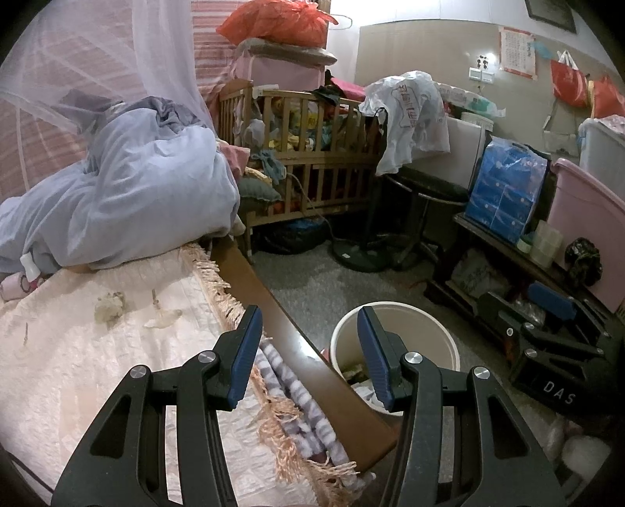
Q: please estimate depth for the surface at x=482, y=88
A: Depth: 87 centimeters.
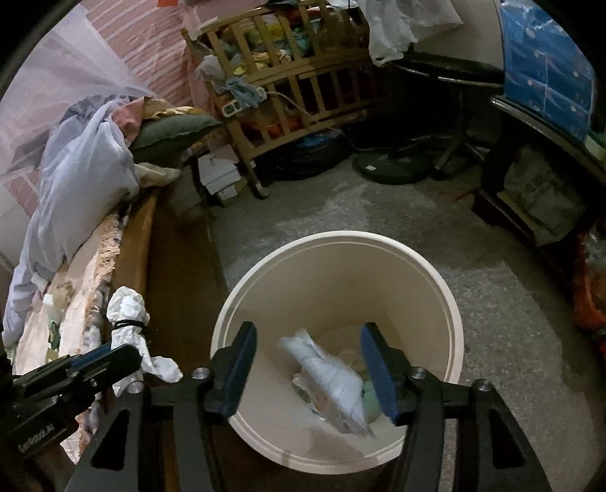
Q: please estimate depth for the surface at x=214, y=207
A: Depth: 105 centimeters.
